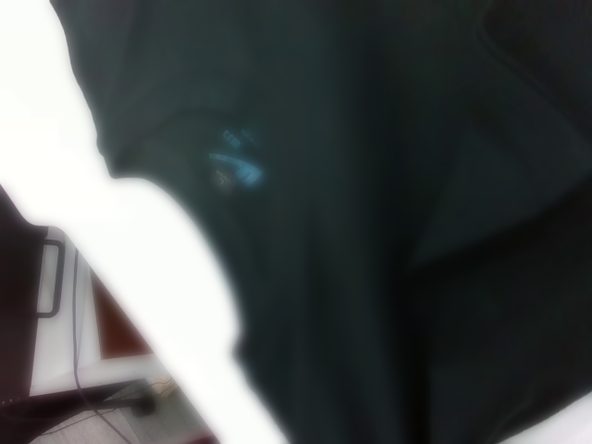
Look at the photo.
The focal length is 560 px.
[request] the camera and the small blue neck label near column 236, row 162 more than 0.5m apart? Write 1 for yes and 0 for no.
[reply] 0
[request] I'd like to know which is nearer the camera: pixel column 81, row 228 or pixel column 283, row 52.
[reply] Pixel column 283, row 52
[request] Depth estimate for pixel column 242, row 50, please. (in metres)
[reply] Approximately 0.310m
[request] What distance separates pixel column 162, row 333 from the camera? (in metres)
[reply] Approximately 0.323m
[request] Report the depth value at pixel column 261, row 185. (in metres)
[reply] Approximately 0.288m
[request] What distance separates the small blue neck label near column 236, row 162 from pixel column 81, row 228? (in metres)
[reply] Approximately 0.143m
